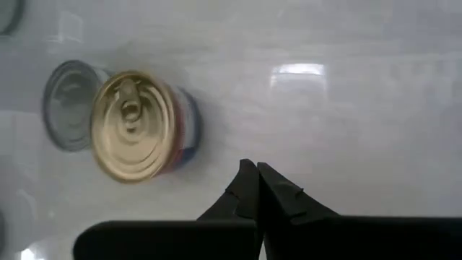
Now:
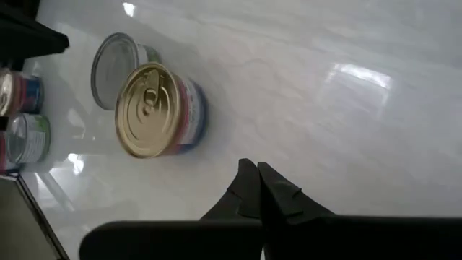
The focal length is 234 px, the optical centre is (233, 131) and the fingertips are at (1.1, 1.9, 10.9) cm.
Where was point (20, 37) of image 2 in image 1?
out of view
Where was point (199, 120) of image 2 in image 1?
[194, 119]
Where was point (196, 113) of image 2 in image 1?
[190, 112]
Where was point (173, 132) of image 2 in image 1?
[171, 140]
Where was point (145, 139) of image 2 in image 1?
[135, 160]
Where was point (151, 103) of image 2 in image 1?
[133, 117]
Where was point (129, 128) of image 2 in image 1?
[112, 153]
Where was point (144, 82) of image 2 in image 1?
[118, 97]
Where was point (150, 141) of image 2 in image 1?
[142, 161]
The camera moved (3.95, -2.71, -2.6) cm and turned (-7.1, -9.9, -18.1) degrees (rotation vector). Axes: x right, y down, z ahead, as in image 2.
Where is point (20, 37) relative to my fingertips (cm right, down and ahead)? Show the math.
Same point in image 1: out of view, so can't triangulate
Depth by eye ~ 19.3 cm
Right of the camera ~ -17.8 cm
Down from the camera ~ -7.8 cm
Offset = (right, down, depth) - fingertips = (-17.8, -7.8, 19.3) - (1.1, 1.9, 10.9) = (-18.9, -9.7, 8.4) cm
Would the fingertips close on that exact spot? no
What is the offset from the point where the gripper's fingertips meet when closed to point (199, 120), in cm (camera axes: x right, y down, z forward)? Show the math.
Same point in image 1: (194, 119)
Lens distortion: small
Corrected for the turn = (194, 119) rotated by (7.1, 9.9, 18.1) degrees = (244, 85)
Disparity in x = 244 - 199 = 45 px
Pixels from centre = 244 - 233 = 11 px
Depth = (focal length * move right - pixels from centre * move ahead) / disparity = (234 * 3.95 - 11 * (-2.6)) / 45 = (924.3 - (-28.6)) / 45 = 952.9 / 45 = 21.2 cm
Right of the camera = (x - centre x) * depth / focal length = (199 - 233) * 21.2 / 234 = -3.1 cm
Down from the camera = (y - centre y) * depth / focal length = (120 - 131) * 21.2 / 234 = -1.0 cm
Offset = (right, down, depth) - fingertips = (-3.1, -1.0, 21.2) - (1.1, 1.9, 10.9) = (-4.2, -2.9, 10.3) cm
Would the fingertips close on that exact spot? no
